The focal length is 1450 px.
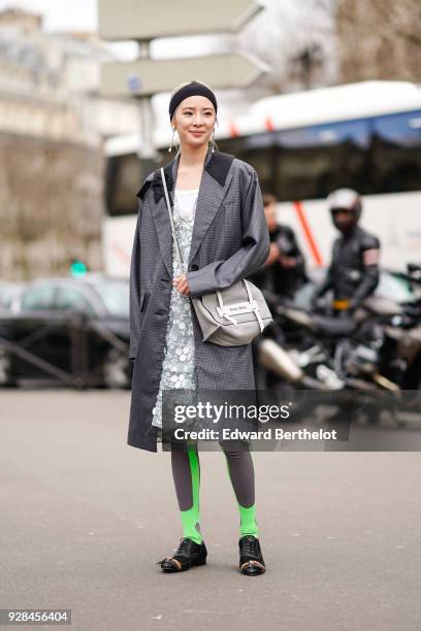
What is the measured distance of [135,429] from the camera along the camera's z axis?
228 inches

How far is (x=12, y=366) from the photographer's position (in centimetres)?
1838

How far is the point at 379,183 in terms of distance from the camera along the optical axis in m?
21.5

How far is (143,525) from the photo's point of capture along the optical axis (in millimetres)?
7102

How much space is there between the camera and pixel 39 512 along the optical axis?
7551 millimetres

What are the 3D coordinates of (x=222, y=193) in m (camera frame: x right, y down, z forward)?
(0.05, -0.48, 5.73)

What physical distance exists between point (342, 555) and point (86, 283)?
1262cm

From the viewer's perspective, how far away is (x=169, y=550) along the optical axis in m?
6.39

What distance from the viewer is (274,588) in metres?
5.48

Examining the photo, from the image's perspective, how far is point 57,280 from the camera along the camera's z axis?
61.5 feet

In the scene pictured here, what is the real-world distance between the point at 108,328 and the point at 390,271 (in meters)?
6.06

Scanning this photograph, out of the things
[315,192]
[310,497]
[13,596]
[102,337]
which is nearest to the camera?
[13,596]

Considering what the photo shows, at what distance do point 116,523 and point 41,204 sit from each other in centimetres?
6466

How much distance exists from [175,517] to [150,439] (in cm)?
166

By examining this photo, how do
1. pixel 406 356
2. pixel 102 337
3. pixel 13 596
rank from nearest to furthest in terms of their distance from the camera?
pixel 13 596 < pixel 406 356 < pixel 102 337

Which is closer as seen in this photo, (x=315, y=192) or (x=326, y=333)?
(x=326, y=333)

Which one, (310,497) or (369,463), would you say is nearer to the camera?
(310,497)

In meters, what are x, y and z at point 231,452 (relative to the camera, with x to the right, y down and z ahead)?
(0.08, 0.54, 5.75)

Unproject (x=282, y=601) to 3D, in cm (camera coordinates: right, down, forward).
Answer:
(26, 103, 523)

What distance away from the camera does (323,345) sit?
12.4 metres

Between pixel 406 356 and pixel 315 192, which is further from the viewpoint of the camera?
pixel 315 192

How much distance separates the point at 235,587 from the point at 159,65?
441 inches

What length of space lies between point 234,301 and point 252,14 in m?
10.9
